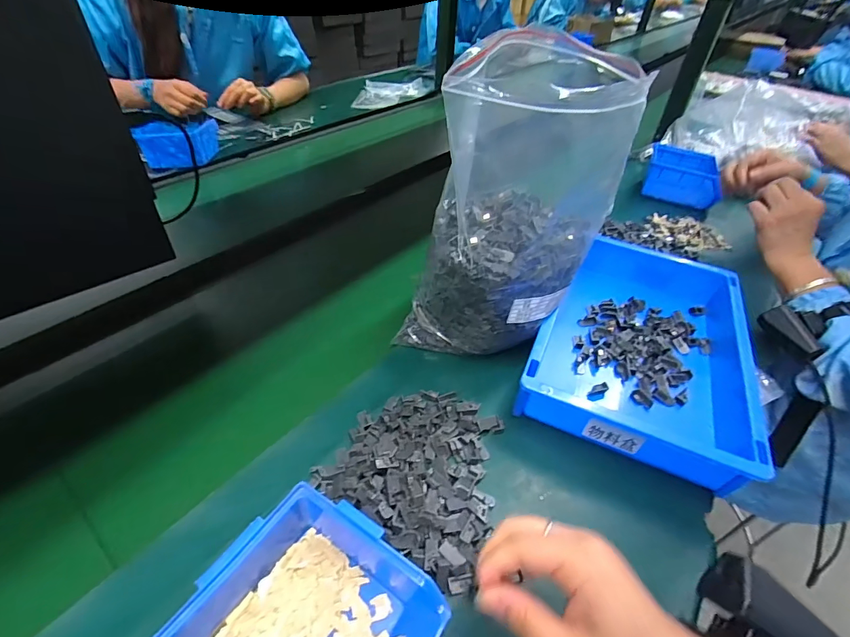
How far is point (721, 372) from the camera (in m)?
0.45
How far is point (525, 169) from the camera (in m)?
0.35
